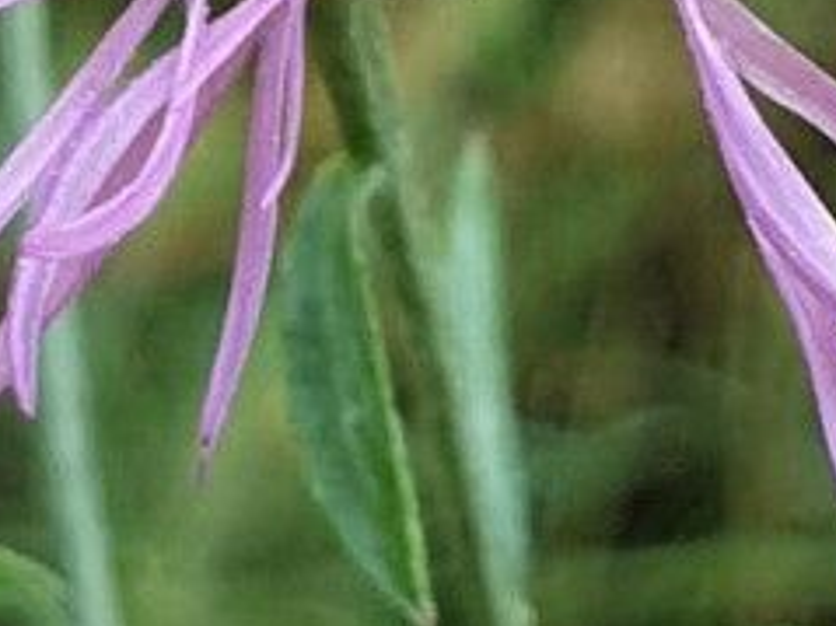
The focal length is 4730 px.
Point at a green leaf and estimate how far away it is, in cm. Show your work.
Position in the image: (351, 393)
Endpoints: (320, 173), (414, 624)
Apparent size = √((414 - 320)² + (624 - 173)²) = 461 px
Actual size ≈ 1.0 cm
Distance = focal length × actual size / apparent size = 4730 × 1.0 / 461 = 10.3 cm
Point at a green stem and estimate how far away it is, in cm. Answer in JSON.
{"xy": [438, 379], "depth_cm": 10.8}
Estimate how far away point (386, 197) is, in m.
0.106
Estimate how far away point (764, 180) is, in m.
0.099
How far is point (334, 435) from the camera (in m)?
0.105
